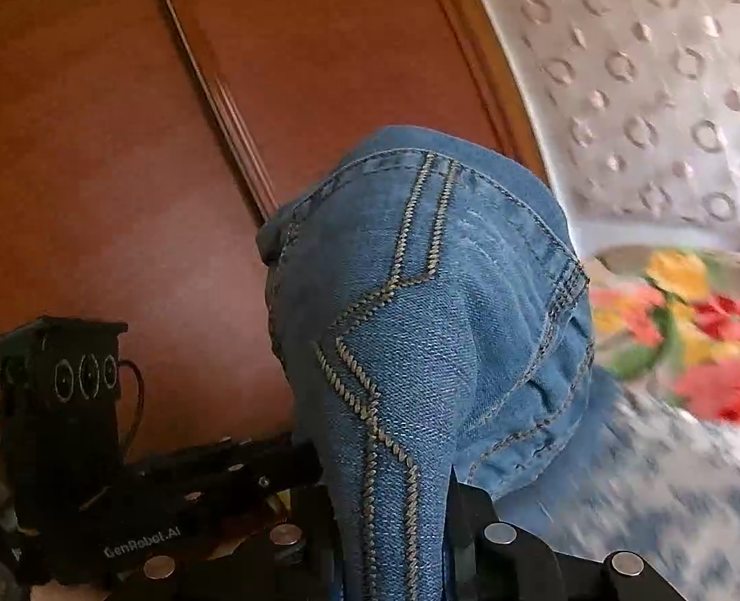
The depth of the surface at column 162, row 193 is sixty-six centimetres.
Measured from the camera, the surface at column 237, row 395 is seventy-six centimetres away.
The surface at column 249, row 72 sits seventy centimetres from the camera.
From the lens, the surface at column 87, row 91 is about fifty-six centimetres away.
In the real scene, the surface at column 250, row 219 and the surface at column 87, row 91 are separated by forty-one centimetres, point to point.
The surface at column 252, row 323 appears at a camera distance of seventy-seven centimetres.
